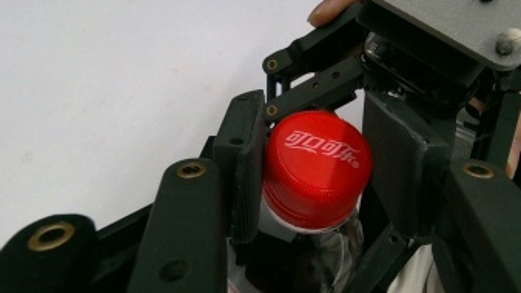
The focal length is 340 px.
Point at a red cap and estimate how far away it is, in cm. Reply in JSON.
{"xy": [316, 165], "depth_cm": 9.7}
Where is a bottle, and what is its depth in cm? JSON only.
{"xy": [296, 262], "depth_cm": 12.9}
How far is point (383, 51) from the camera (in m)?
0.142
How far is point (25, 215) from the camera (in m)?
0.244
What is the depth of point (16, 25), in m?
0.351
